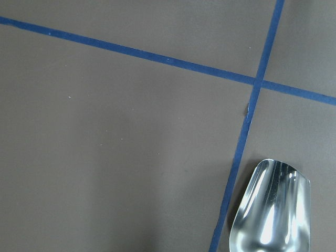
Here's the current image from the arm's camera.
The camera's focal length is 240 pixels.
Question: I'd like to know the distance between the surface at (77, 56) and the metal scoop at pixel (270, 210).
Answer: ~32.6 cm

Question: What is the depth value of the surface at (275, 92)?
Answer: ~32.1 cm

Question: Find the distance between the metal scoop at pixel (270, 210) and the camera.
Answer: ~31.1 cm

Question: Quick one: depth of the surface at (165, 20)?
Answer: ~32.2 cm

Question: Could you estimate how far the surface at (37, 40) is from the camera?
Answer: ~33.0 cm

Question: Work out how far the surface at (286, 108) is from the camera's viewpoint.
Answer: ~32.1 cm

